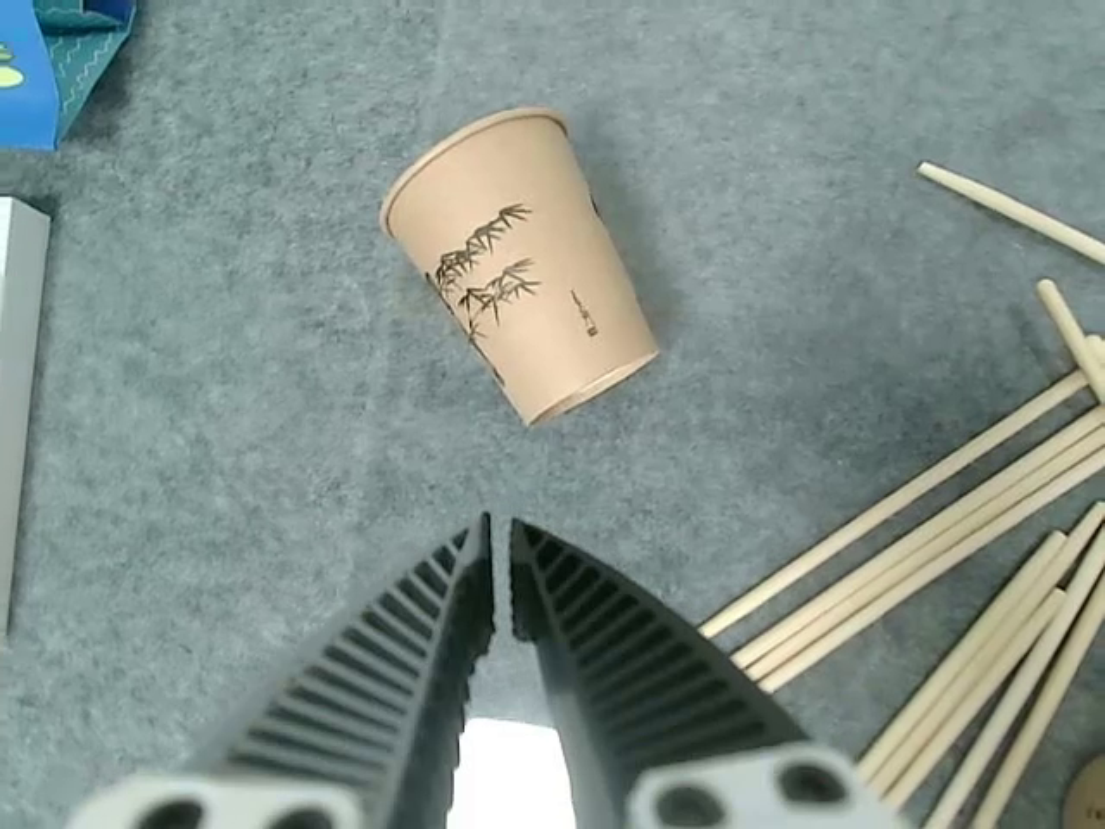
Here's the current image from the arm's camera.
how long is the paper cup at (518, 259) 10.7 centimetres.
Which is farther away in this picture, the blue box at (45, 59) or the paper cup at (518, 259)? The blue box.
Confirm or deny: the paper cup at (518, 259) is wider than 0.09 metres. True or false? False.
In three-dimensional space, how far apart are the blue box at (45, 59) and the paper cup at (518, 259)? 22.5 centimetres.
